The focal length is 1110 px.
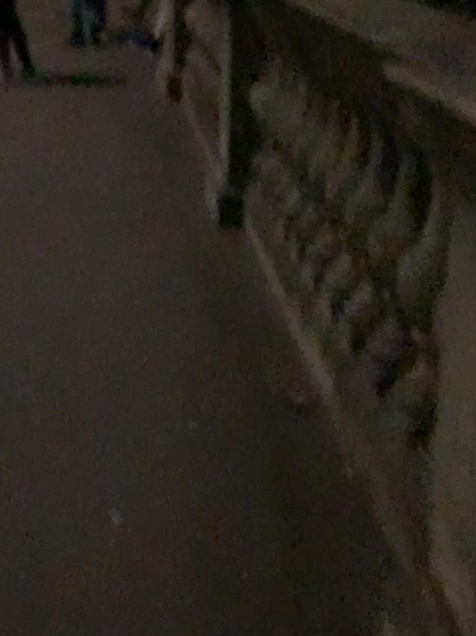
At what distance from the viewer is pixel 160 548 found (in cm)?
240

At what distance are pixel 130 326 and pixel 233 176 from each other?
1200 millimetres

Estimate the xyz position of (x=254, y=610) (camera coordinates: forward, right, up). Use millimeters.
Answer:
(2197, 31, -565)

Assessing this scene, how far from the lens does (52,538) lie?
243cm

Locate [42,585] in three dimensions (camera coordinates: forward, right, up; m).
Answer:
(2.27, -0.39, -0.53)

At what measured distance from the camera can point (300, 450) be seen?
2.82 meters

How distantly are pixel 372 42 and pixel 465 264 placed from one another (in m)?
0.60

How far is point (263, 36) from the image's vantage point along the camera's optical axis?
13.2 feet

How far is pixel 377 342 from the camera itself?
2647 mm

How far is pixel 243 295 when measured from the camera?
3873 millimetres

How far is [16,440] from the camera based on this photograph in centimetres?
287

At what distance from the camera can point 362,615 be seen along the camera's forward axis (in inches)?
86.0

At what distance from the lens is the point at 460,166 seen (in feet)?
4.96

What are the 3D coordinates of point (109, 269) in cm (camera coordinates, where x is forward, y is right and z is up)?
(413, -48, 18)

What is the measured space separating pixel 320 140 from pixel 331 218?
0.32m
